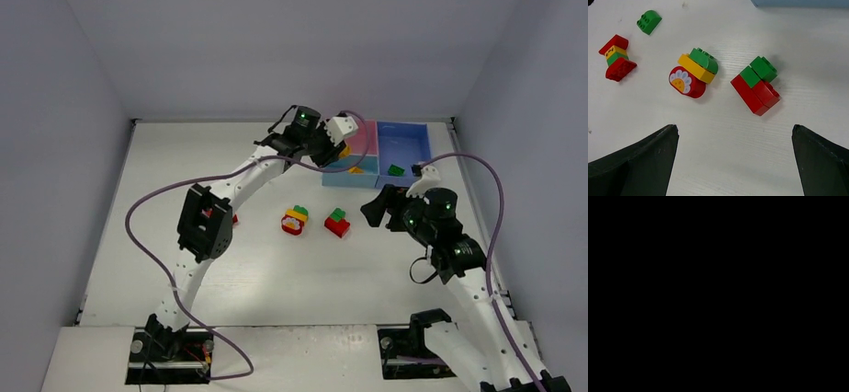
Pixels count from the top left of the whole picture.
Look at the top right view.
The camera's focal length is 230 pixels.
Input: How far must I push the gripper forward so the fingertips line up with the single green lego located at <649, 21>? Spell it out.
Output: Three hundred forty-nine millimetres
Input: Should you shift left or right to be lined up with the single green lego located at <649, 21>?
Output: Left
